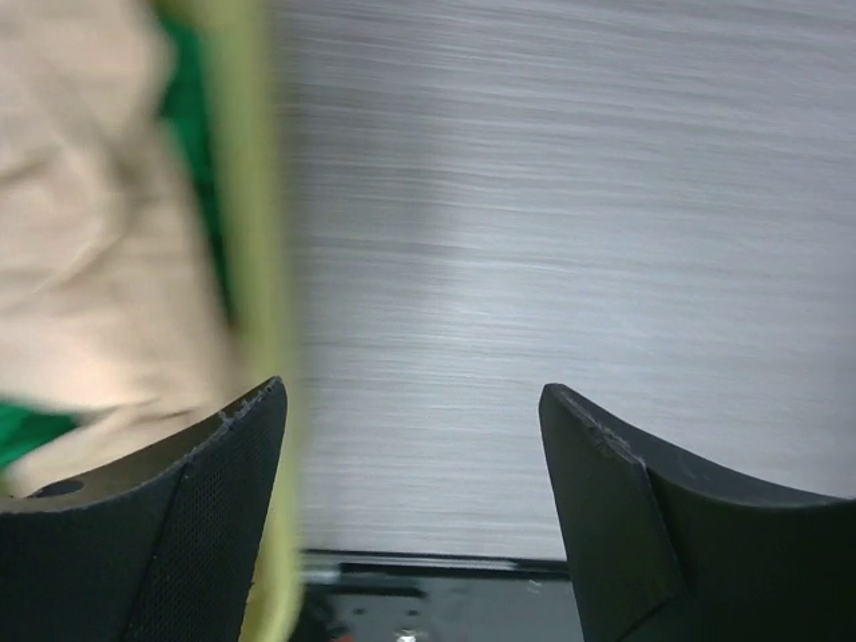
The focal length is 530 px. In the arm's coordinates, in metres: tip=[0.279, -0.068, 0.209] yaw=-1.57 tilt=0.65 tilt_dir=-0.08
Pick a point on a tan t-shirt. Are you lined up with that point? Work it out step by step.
Tan t-shirt: at (95, 199)
Going straight down, the gripper lands at: (401, 283)
Offset right in the picture ≈ -0.144 m
Offset up in the picture ≈ 0.052 m
Picture right, in the arm's axes = (cos(yaw), sin(yaw)) = (cos(-1.57), sin(-1.57)) = (0.001, -1.000)
Picture up, in the arm's axes = (-sin(yaw), cos(yaw)) = (1.000, 0.001)
Move = offset right × picture right + offset up × picture up = -0.144 × (0.001, -1.000) + 0.052 × (1.000, 0.001) = (0.052, 0.144) m
New position = tip + move = (0.279, -0.068) + (0.052, 0.144) = (0.331, 0.076) m
Distance to move = √(0.052² + 0.144²) = 0.153 m
Lined up (within 0.02 m)? 0.153 ≥ 0.02, so no
